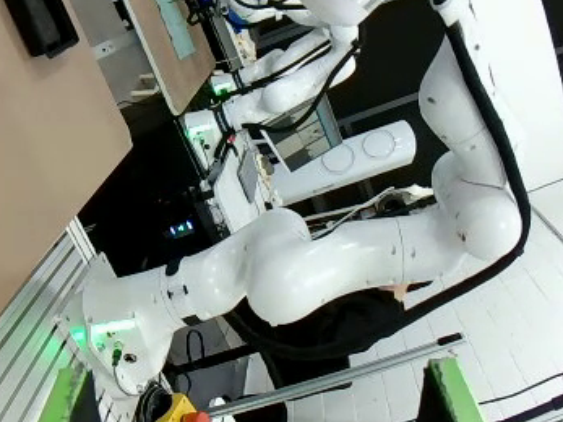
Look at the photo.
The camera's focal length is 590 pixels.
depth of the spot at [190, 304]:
0.93 m
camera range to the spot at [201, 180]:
2.01 m
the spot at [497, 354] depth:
3.25 m
